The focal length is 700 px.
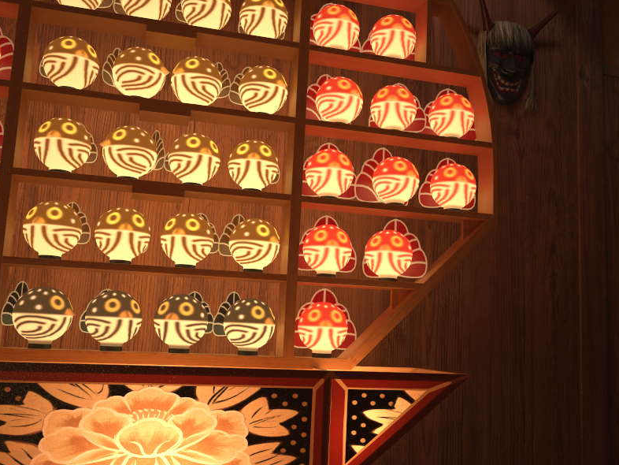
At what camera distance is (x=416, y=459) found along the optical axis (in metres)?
2.54

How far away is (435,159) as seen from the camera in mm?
2721

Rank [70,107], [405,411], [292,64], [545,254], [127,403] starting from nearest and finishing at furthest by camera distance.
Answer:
[127,403], [405,411], [292,64], [70,107], [545,254]

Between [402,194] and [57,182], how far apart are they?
0.93 m

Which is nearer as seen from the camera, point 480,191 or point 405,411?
point 405,411

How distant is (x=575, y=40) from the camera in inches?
116

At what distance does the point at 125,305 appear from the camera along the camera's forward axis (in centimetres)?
178

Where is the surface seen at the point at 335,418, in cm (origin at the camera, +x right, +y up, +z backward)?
(7, -46, -173)

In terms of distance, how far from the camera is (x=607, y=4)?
3.01 metres

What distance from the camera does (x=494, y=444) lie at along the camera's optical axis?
262 cm

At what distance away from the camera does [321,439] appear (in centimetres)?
172

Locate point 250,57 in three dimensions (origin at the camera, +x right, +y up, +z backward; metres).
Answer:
(-0.22, 0.65, -2.60)

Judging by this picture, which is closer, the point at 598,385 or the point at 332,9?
the point at 332,9

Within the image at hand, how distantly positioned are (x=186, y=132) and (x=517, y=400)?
1.61 meters

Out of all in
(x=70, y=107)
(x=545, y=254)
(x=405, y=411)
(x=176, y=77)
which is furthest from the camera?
(x=545, y=254)

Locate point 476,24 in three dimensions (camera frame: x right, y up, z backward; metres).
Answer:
(0.69, 0.86, -2.85)

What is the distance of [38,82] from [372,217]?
126 cm

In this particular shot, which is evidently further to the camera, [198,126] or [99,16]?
[198,126]

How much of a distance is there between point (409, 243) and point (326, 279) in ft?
0.91

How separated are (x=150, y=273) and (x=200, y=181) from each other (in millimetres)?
279

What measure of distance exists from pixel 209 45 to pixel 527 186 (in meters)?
1.47

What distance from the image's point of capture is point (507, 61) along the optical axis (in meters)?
2.79

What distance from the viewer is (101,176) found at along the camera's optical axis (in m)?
1.81
